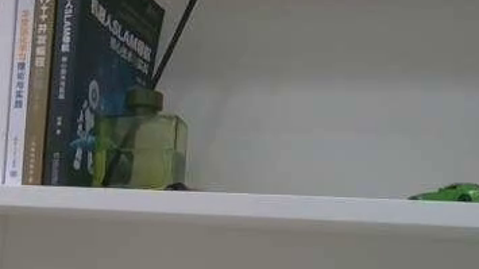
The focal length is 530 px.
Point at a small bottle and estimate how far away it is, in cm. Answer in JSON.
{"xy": [142, 142], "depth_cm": 53.6}
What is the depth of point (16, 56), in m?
0.509
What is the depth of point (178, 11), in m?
0.670
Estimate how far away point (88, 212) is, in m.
0.461
